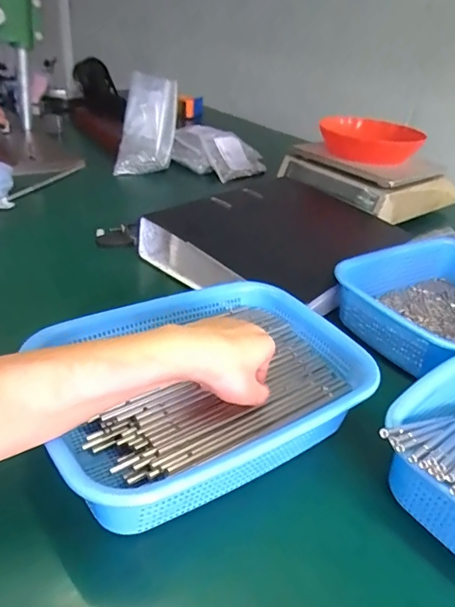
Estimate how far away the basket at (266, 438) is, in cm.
42.2
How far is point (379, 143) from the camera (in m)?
0.919
